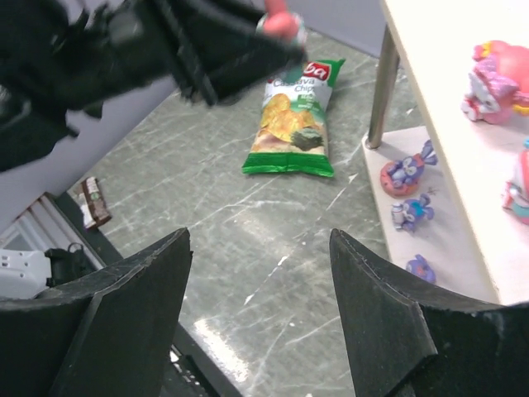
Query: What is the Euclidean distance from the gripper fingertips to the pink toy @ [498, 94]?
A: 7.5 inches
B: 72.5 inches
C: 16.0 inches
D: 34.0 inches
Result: A
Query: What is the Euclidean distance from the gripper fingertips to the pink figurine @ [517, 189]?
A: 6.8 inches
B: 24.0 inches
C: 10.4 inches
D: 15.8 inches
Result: A
